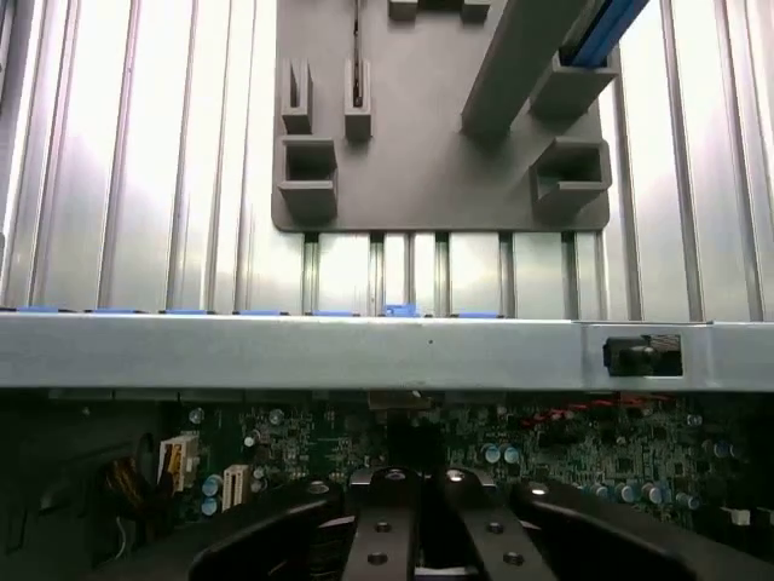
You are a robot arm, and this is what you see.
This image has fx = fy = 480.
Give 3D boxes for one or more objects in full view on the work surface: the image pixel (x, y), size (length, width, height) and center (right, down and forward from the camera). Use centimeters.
- gray plastic tool holder: [307, 189], [3.5, 2.9, 4.3], [-4.4, -6.1, 27.4] cm
- gray plastic tool holder: [357, 119], [3.9, 1.5, 3.1], [-1.8, -11.4, 29.2] cm
- gray plastic tool holder: [572, 172], [3.5, 3.3, 4.6], [10.4, -6.2, 28.0] cm

